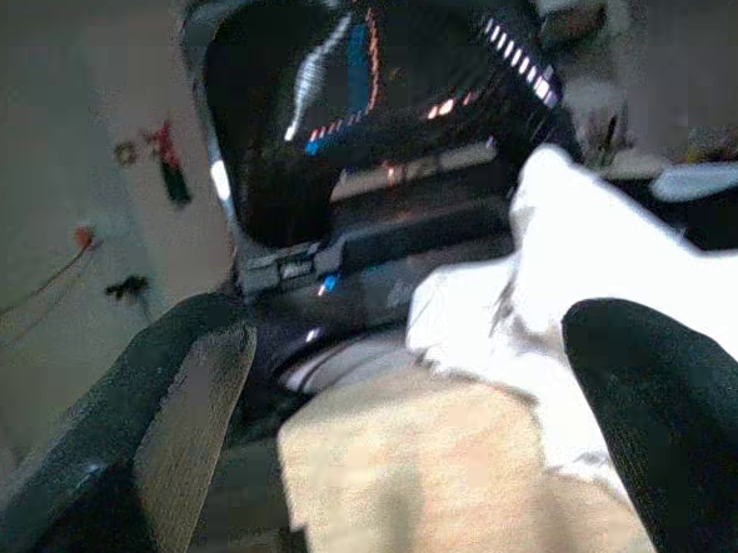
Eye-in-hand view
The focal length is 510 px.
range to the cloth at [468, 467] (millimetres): 284
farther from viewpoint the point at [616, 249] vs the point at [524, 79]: point at [524, 79]
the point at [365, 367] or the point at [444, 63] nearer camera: point at [444, 63]
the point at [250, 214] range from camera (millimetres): 661
